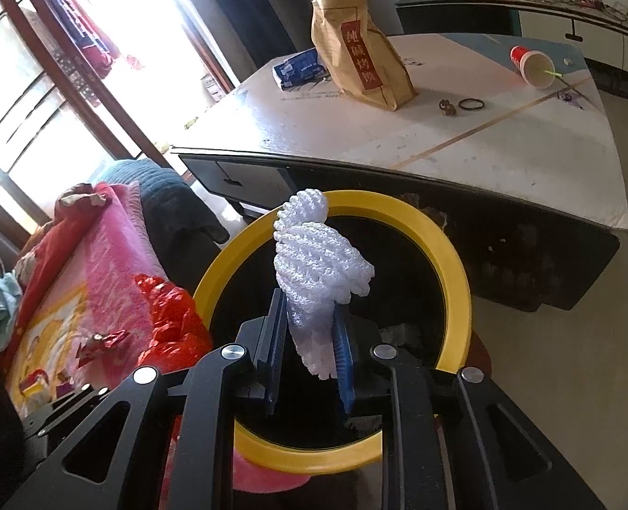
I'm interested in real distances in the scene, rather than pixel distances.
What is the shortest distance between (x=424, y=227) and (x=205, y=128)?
0.929m

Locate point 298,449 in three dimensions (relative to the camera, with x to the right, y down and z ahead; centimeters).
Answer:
(-1.0, 14.8, 18.1)

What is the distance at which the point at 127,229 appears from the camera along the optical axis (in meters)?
0.442

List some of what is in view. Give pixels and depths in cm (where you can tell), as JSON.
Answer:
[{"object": "red bag", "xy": [173, 321], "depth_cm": 16.7}, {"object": "coffee table", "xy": [490, 144], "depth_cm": 35.3}, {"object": "blue packet", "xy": [299, 67], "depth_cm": 75.2}, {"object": "black hair tie", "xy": [471, 105]}, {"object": "brown paper bag", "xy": [359, 60], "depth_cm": 43.3}, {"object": "tipped red paper cup", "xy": [532, 65]}]

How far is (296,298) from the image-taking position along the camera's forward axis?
0.356 feet

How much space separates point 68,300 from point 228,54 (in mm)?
1620

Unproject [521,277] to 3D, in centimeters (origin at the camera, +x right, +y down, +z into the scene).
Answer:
(37.3, 4.9, 42.0)

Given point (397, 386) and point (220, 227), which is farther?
point (220, 227)

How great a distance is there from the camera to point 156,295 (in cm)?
18.2

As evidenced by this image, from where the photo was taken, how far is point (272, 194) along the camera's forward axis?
31.12 inches

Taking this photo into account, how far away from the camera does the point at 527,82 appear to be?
1.226ft

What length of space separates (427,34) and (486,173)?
70.5cm

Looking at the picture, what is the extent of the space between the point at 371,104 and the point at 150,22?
2.332 m

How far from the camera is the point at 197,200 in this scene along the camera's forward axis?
2.569 feet

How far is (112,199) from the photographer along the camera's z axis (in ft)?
1.756

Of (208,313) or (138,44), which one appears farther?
(138,44)

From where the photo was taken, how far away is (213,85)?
7.977 feet

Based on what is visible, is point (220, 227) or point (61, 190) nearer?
point (220, 227)
